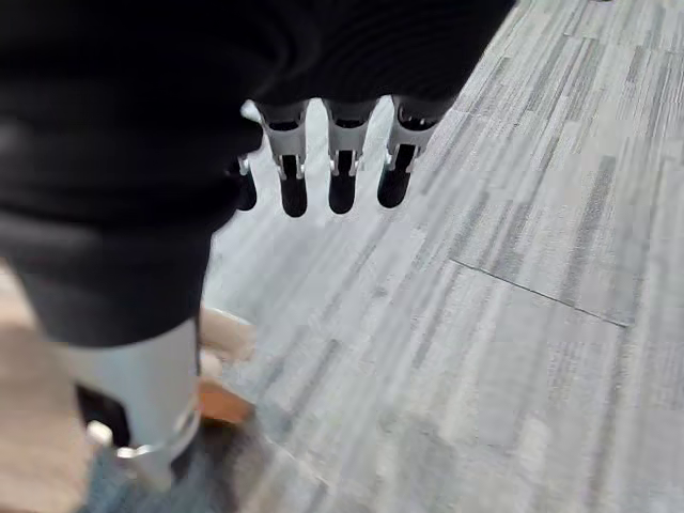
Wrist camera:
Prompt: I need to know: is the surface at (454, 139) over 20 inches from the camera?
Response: Yes.

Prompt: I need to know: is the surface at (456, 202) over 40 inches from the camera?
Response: No.

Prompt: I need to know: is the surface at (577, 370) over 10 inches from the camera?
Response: Yes.

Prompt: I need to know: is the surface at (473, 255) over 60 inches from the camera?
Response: No.

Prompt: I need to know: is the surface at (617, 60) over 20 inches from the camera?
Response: Yes.

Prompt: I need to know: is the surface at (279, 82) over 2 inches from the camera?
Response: Yes.

